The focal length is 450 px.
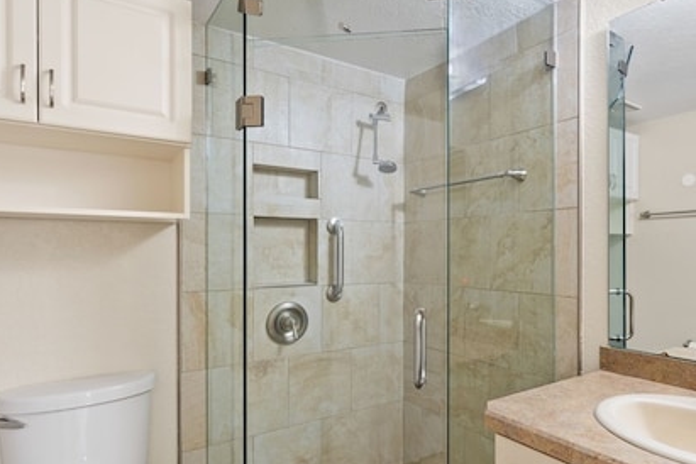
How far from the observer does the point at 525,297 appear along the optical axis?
1.70m

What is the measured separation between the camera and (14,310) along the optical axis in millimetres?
1743

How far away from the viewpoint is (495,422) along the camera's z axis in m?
1.13

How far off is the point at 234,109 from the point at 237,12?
35 centimetres

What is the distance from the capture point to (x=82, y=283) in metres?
1.83

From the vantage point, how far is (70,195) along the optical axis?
6.07 ft

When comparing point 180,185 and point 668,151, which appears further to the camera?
point 180,185

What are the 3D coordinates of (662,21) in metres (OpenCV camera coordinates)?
(1.05, -0.71, 1.37)

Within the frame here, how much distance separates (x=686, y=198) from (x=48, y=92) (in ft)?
6.65

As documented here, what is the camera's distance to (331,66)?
6.36 ft

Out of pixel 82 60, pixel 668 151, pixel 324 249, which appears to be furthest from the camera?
pixel 324 249

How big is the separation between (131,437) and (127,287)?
55 centimetres

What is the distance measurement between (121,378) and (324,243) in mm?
885

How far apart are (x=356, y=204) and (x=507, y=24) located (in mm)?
946

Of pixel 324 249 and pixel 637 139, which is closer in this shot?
pixel 637 139

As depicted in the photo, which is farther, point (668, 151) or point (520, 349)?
point (520, 349)

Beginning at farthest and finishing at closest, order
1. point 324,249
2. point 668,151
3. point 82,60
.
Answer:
point 324,249, point 82,60, point 668,151

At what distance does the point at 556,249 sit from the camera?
1.66 metres

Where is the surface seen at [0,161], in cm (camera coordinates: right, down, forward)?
(-114, -23, 177)

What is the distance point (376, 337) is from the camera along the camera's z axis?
6.71ft

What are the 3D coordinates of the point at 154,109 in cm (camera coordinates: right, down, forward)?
(-64, -42, 171)

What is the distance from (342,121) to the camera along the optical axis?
1981 mm

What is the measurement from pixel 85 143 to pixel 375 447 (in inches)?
66.9
